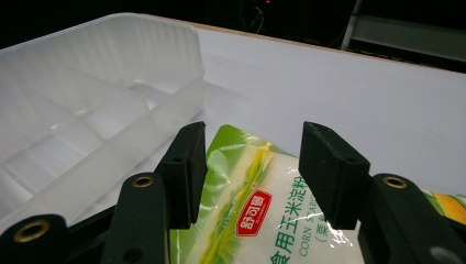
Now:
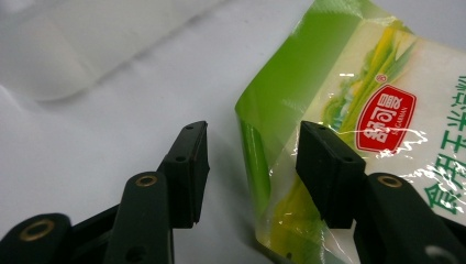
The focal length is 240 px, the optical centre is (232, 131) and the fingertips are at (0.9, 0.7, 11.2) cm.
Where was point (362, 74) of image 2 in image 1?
[243, 184]
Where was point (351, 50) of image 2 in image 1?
[238, 167]
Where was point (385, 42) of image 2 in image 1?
[257, 160]
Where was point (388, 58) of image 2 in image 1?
[258, 171]
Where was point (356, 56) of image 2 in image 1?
[241, 172]
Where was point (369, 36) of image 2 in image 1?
[249, 157]
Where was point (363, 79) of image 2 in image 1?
[244, 188]
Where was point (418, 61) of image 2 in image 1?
[273, 170]
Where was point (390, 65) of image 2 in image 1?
[259, 176]
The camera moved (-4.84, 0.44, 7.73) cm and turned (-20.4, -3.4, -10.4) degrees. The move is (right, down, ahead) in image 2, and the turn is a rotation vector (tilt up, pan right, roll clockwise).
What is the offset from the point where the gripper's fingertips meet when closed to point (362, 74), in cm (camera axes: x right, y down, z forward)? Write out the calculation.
In image 1: (243, 184)
Lens distortion: small
Corrected for the turn = (243, 184) rotated by (20.4, 3.4, 10.4) degrees = (255, 100)
Parallax in x = 255 − 362 = -107 px
Pixels from centre = 255 − 232 = 23 px
Depth = (focal length × move right − pixels from centre × move ahead) / parallax = (240 × (-4.84) − 23 × 7.73) / (-107) = (-1161.6 − 177.79) / (-107) = -1339.39 / (-107) = 12.5 cm
Right of the camera = (x − centre x) × depth / focal length = (362 − 232) × 12.5 / 240 = 6.8 cm
Down from the camera = (y − centre y) × depth / focal length = (74 − 131) × 12.5 / 240 = -3.0 cm
From the fingertips = (right, down, depth) − fingertips = (6.8, -3.0, 12.5) − (0.9, 0.7, 11.2) = (5.9, -3.7, 1.3) cm
Between the fingers? no
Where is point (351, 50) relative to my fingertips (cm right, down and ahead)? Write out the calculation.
In image 1: (238, 167)
Lens distortion: small
Corrected for the turn = (238, 167) rotated by (20.4, 3.4, 10.4) degrees = (254, 83)
Parallax in x = 254 − 351 = -97 px
Pixels from centre = 254 − 232 = 22 px
Depth = (focal length × move right − pixels from centre × move ahead) / parallax = (240 × (-4.84) − 22 × 7.73) / (-97) = (-1161.6 − 170.06) / (-97) = -1331.66 / (-97) = 13.7 cm
Right of the camera = (x − centre x) × depth / focal length = (351 − 232) × 13.7 / 240 = 6.8 cm
Down from the camera = (y − centre y) × depth / focal length = (50 − 131) × 13.7 / 240 = -4.6 cm
From the fingertips = (right, down, depth) − fingertips = (6.8, -4.6, 13.7) − (0.9, 0.7, 11.2) = (5.9, -5.3, 2.5) cm
Between the fingers? no
